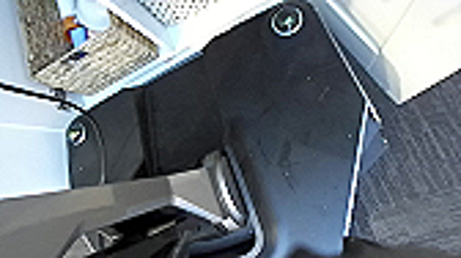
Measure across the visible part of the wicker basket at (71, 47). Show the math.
Physical size ≈ 34.8 cm
Edges: (26, 37), (143, 65)
Size in pixels = √((143 - 26)² + (65 - 37)²) = 120 px
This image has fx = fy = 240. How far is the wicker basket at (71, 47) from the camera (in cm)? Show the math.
Depth = focal length × physical size / size in pixels = 240 × 34.8 / 120 = 69.6 cm
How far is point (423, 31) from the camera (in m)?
0.338
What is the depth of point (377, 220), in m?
0.593
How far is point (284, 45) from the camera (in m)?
0.436
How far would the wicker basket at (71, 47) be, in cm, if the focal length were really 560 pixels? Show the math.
Depth = focal length × physical size / size in pixels = 560 × 34.8 / 120 = 162.4 cm
